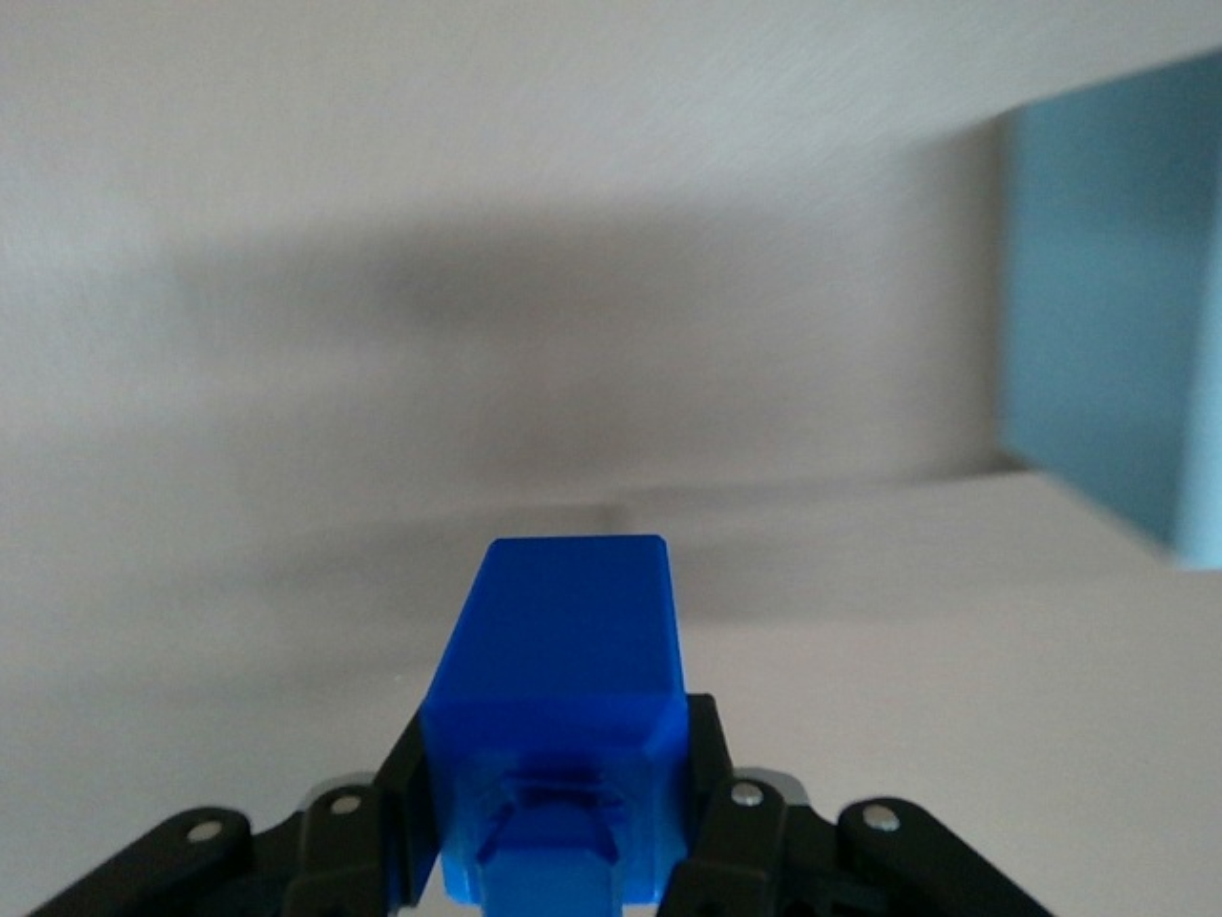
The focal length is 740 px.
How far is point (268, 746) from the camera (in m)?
0.25
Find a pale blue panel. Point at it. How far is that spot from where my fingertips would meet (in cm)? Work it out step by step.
Where the fingertips would meet: at (573, 712), depth ≈ 15.5 cm
Pale blue panel: at (1117, 306), depth ≈ 14.4 cm
Ahead = object depth − fingertip depth = 14.4 − 15.5 = -1.1 cm
Right of the fingertips ≈ 10.8 cm
Down from the fingertips ≈ -8.3 cm
Distance = √(ahead² + right² + down²) = √((-1.1)² + 10.8² + (-8.3)²) = 13.7 cm
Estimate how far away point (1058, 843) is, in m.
0.26
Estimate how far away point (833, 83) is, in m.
0.18
